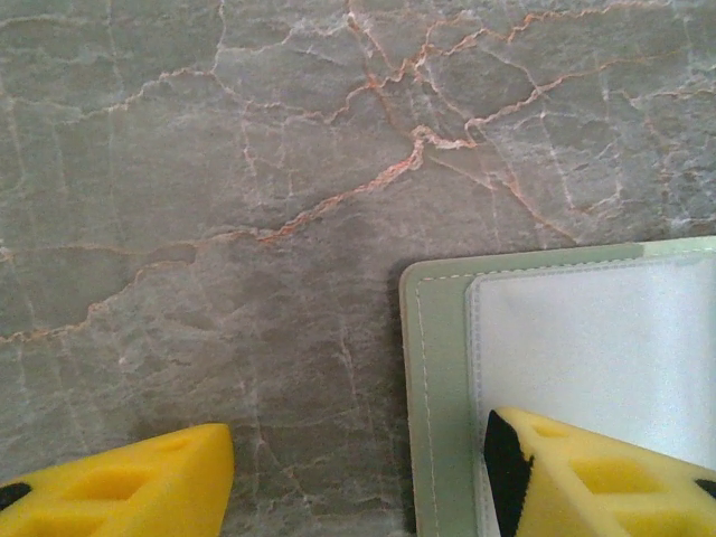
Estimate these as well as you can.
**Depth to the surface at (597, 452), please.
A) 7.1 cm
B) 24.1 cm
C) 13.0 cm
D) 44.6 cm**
A) 7.1 cm

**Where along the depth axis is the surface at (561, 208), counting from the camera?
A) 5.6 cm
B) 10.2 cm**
B) 10.2 cm

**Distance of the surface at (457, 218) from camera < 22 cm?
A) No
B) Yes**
B) Yes

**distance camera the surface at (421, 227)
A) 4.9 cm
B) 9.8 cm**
B) 9.8 cm

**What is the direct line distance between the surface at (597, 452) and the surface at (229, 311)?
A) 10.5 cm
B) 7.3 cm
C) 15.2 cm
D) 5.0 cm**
B) 7.3 cm

